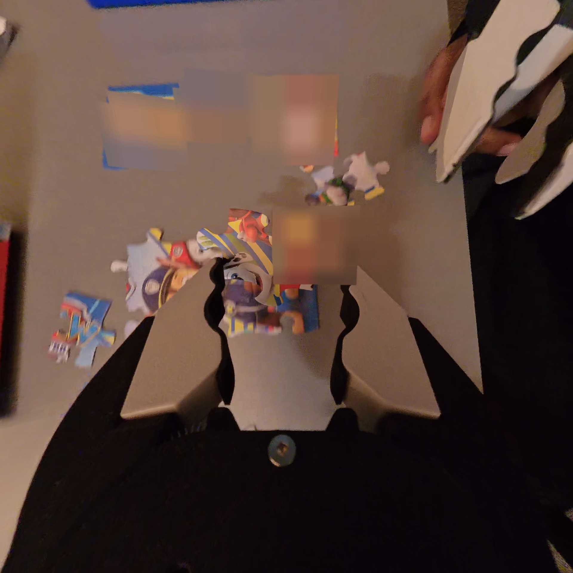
the spot at pixel (112, 47) distance from the spot at pixel (464, 366) (m) ... 0.467
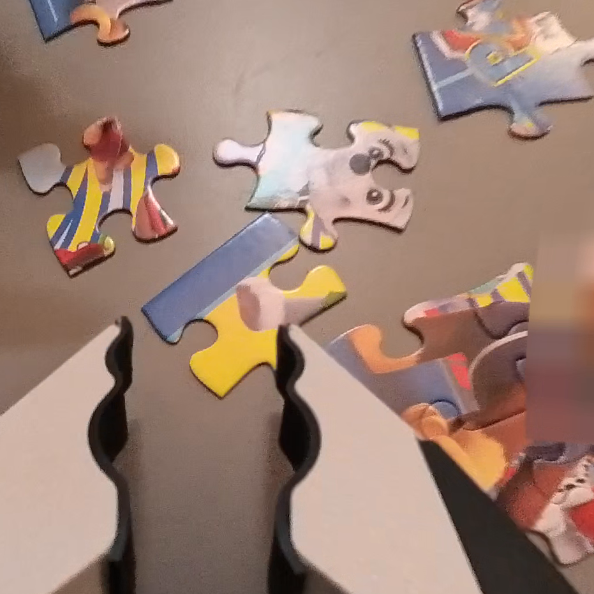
the spot at pixel (328, 449) distance from the spot at pixel (72, 584) (m) ... 0.047
